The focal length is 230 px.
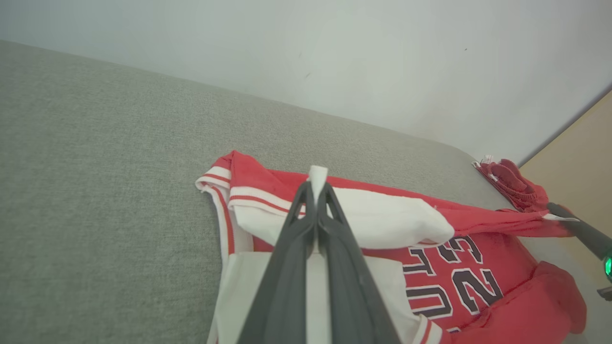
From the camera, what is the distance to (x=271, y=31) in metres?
0.442

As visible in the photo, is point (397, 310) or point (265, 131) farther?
point (265, 131)

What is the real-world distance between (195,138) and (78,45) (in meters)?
0.367

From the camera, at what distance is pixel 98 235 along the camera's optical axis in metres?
0.127

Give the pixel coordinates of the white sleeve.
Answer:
(382, 224)

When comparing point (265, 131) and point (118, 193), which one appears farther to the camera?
point (265, 131)

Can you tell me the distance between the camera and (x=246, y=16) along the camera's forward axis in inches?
16.26

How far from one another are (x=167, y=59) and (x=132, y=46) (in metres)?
0.056

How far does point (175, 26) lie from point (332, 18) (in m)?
0.290

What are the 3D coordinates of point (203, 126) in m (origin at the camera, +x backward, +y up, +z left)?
(-0.233, 0.056, 0.104)

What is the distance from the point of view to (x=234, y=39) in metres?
0.433

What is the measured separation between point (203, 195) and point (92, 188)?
0.067m

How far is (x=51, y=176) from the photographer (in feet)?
0.452

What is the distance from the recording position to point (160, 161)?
17.9 cm

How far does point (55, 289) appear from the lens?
0.104 metres

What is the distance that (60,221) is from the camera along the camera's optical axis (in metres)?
0.123

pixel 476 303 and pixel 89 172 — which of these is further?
pixel 476 303

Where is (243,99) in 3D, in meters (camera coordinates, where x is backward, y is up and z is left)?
(-0.327, 0.116, 0.088)
